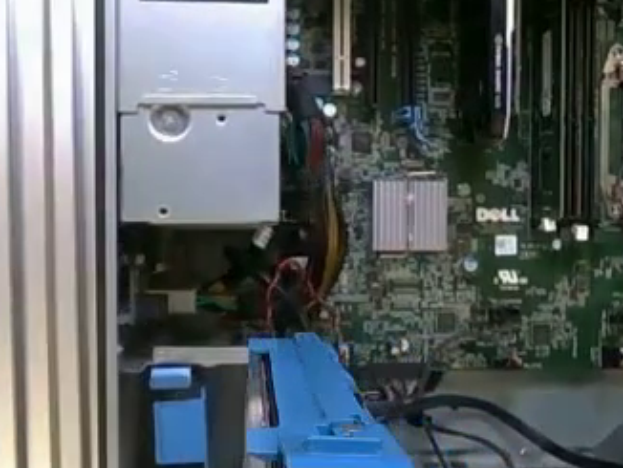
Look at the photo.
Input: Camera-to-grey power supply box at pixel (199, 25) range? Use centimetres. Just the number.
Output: 29.5
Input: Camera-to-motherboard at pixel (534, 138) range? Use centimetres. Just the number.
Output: 46.2
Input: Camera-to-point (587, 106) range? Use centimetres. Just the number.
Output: 46.3
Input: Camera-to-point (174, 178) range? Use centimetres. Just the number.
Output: 29.4
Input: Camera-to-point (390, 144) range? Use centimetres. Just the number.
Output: 45.2
